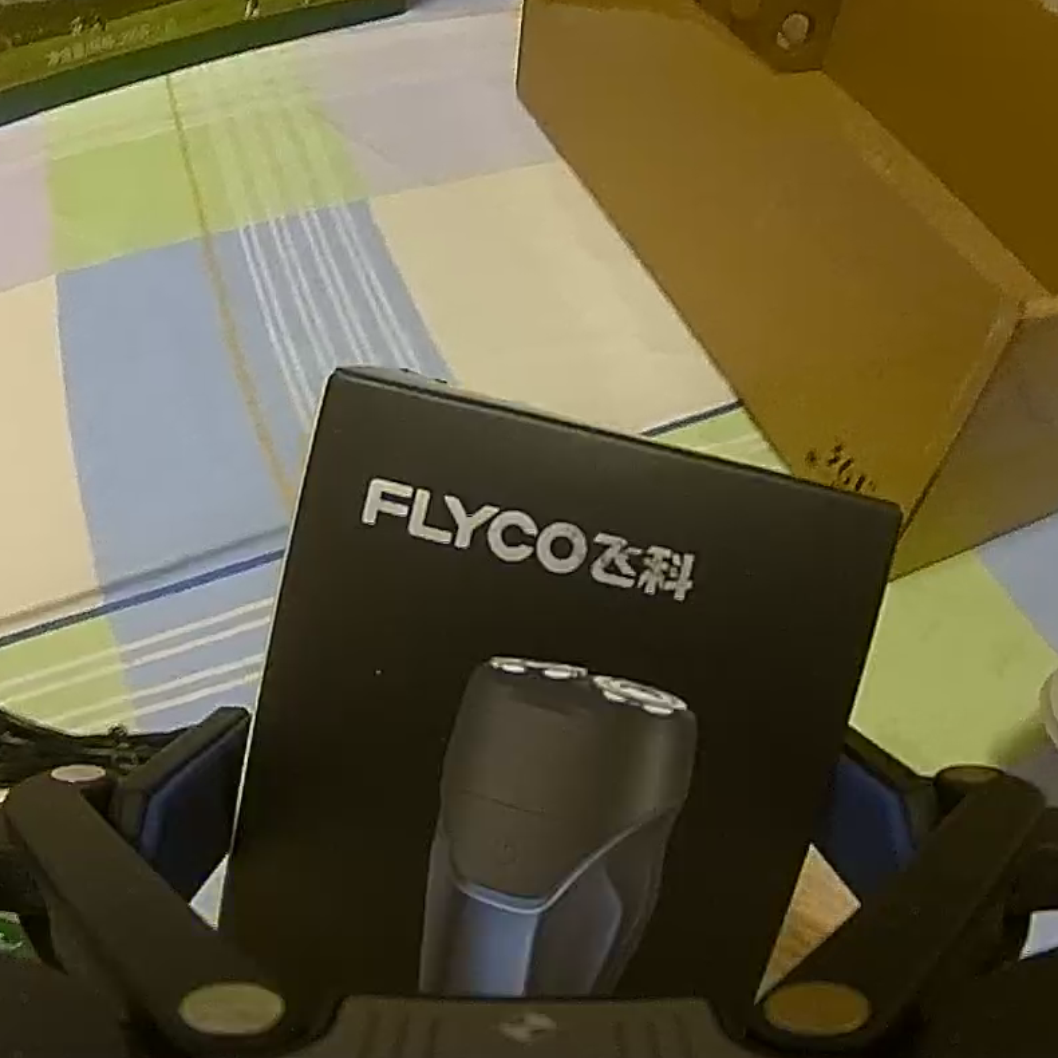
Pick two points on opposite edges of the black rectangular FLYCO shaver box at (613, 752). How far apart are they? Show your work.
Real span ≈ 7.6 cm
Opposite edges: (267, 661), (821, 808)
Apparent span = sqrt((821 - 267)^2 + (808 - 661)^2) = 573 px
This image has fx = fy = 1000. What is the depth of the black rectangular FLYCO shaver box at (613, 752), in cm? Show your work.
Depth = focal length * real span / apparent span = 1000 * 7.6 / 573 = 13.3 cm
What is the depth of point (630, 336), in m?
0.412
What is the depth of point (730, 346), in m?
0.391
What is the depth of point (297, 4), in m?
0.530
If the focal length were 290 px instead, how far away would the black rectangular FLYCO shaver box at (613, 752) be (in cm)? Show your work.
Depth = focal length * real span / apparent span = 290 * 7.6 / 573 = 3.8 cm
